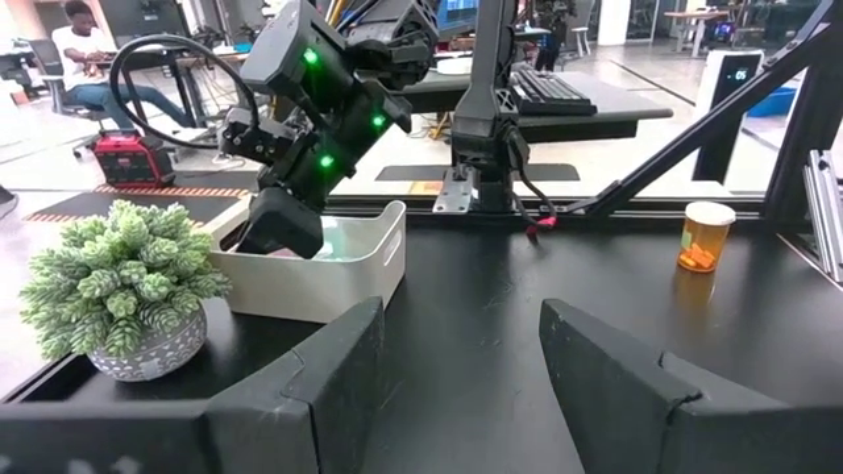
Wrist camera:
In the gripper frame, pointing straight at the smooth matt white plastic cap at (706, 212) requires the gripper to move down.
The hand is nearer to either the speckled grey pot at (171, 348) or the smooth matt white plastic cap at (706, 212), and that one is the speckled grey pot.
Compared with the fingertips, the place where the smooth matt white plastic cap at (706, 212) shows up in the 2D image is higher.
